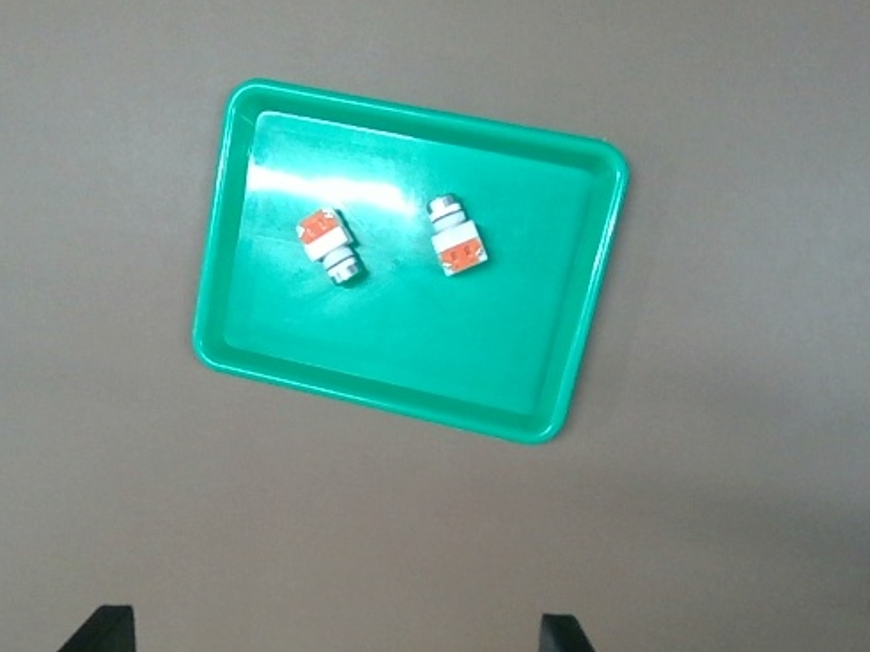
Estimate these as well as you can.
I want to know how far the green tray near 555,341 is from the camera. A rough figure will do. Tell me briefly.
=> The estimated depth of the green tray near 555,341 from the camera is 0.59 m.
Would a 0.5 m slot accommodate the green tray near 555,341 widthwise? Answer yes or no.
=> yes
